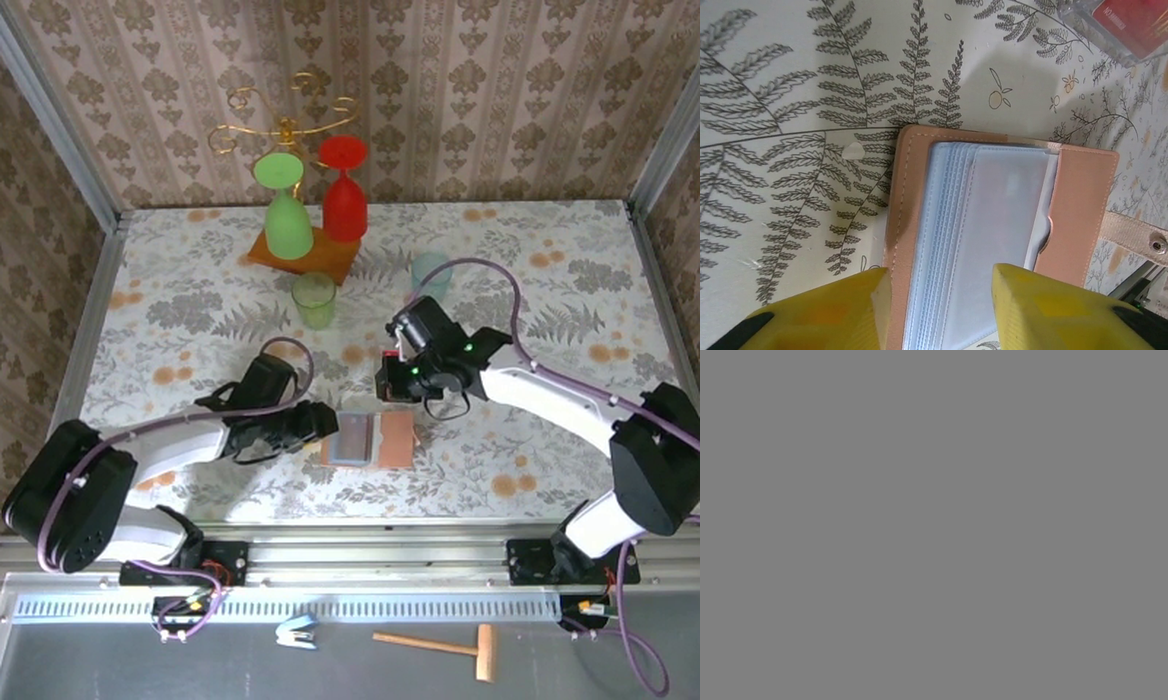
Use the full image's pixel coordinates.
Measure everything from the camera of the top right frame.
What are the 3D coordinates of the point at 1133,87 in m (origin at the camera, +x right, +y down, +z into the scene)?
(0.158, -0.070, 0.225)

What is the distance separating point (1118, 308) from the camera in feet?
0.204

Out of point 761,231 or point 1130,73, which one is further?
point 1130,73

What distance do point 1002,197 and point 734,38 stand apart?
10.2 centimetres

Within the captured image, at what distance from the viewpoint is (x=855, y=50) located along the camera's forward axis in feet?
0.270

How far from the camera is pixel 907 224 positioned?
10.3cm

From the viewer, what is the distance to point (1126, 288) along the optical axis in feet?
1.280

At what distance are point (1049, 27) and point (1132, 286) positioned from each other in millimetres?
427

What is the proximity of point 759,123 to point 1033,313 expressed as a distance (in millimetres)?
80

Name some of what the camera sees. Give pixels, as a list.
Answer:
- clear box [1127,25]

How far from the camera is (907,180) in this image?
98mm

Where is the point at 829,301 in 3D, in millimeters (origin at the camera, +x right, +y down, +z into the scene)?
(-27, 32, 71)

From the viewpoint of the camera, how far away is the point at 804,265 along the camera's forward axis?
0.292 feet

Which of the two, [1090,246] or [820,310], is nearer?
[820,310]

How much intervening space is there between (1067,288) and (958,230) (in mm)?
47

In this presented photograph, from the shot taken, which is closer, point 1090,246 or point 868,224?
point 868,224

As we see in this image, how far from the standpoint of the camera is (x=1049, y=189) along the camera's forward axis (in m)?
0.154

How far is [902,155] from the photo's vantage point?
0.095m
